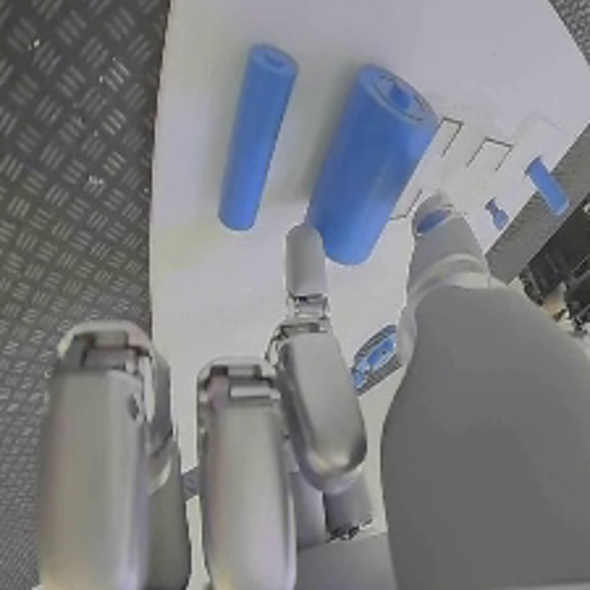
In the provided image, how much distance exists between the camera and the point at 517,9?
0.122m

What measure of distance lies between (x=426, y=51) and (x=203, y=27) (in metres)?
0.088

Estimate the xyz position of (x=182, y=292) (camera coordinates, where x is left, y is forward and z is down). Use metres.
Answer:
(0.051, 0.159, -0.001)

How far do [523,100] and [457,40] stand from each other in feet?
0.297

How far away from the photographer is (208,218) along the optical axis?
0.137 meters

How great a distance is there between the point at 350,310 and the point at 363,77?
179mm

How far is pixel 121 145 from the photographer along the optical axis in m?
0.101

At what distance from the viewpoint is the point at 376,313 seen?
0.316 metres

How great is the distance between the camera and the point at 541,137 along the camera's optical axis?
226mm

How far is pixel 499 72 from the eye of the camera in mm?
149

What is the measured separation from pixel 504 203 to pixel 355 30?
0.253 meters

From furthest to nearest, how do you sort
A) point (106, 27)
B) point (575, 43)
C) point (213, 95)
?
point (575, 43)
point (213, 95)
point (106, 27)

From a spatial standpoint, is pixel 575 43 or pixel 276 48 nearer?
pixel 276 48

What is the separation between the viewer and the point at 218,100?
0.344 ft

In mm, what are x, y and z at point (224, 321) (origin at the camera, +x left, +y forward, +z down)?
(38, 192, 11)

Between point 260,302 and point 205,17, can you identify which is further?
point 260,302

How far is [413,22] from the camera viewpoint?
11.1cm

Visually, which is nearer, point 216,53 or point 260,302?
point 216,53

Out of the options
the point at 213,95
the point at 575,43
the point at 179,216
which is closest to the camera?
the point at 213,95

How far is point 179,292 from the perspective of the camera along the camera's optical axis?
15.9 cm

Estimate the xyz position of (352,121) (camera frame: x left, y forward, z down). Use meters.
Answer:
(-0.018, 0.114, -0.047)

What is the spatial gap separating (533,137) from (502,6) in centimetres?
13.7
